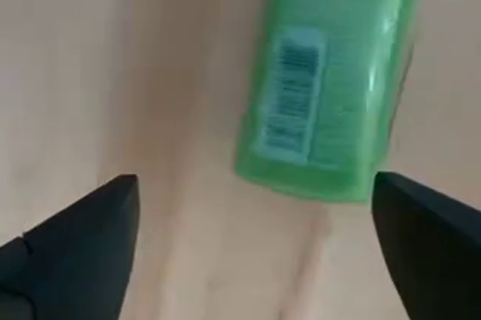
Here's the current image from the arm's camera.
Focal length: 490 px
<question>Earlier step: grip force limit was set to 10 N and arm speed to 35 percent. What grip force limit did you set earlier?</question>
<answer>10 N</answer>
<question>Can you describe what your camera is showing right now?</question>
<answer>A green bottle-like container with a barcode label lies on a pale wood-like surface, with two dark gripper fingers open at the lower left and right.</answer>
<question>Approach-axis distance from fingertips to the lone green bottle seen at [338, 18], please.</question>
<answer>0.7 inches</answer>
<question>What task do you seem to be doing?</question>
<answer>Reaching to grasp a green bottle</answer>
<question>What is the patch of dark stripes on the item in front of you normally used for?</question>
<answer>It is a barcode, which is scanned to identify a product.</answer>
